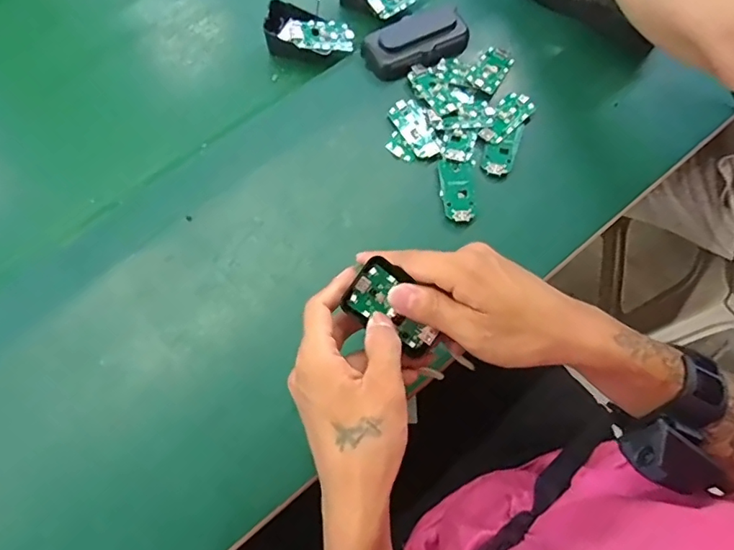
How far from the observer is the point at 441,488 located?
1.786ft

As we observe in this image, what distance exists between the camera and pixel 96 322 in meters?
0.439

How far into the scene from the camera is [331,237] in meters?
0.476

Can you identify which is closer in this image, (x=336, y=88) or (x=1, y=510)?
(x=1, y=510)

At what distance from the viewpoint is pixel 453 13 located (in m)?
0.537

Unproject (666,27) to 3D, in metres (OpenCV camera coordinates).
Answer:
(0.252, -0.208, 0.435)

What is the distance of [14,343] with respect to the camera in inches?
17.22

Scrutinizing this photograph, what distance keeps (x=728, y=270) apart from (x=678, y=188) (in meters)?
0.139

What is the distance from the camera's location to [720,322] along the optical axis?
78.8 cm

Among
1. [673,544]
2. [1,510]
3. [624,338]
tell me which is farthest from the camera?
[1,510]

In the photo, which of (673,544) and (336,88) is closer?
(673,544)

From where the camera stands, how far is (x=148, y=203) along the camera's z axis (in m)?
0.472

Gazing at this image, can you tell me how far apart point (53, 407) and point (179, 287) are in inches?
5.35

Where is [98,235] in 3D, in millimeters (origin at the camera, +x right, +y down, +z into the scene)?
(-242, -35, 466)

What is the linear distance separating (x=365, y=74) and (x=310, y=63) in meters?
0.058

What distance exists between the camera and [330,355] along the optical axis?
11.98 inches

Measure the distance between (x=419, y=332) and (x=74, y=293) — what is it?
310mm

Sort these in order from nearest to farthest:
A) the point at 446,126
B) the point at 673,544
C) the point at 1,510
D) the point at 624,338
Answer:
the point at 673,544
the point at 624,338
the point at 1,510
the point at 446,126

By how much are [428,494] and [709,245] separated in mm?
583

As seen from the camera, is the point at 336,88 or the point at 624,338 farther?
the point at 336,88

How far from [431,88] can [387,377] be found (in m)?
0.327

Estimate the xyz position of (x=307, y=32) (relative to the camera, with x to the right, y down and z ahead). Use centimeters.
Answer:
(-5.9, -24.1, 51.3)

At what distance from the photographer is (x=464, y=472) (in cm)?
54.3
